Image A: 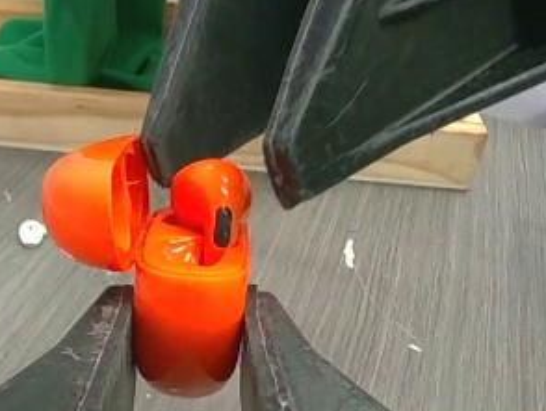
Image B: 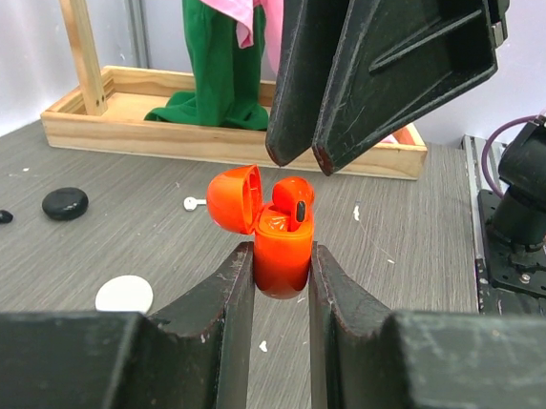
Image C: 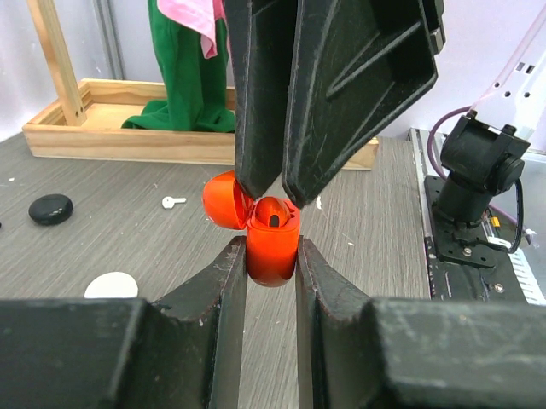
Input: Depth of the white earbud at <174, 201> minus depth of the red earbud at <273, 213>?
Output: roughly 346 millimeters
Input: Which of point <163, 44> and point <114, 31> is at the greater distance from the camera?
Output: point <114, 31>
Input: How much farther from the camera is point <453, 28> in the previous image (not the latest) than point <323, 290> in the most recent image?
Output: 46 millimeters
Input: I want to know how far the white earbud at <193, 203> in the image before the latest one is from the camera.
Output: roughly 482 millimeters
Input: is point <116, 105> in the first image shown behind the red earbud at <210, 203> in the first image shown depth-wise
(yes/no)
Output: yes
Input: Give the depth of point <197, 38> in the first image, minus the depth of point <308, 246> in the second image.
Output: 25 millimeters
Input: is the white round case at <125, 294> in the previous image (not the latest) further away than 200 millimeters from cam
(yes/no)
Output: yes
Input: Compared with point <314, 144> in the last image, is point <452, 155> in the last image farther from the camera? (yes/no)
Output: yes
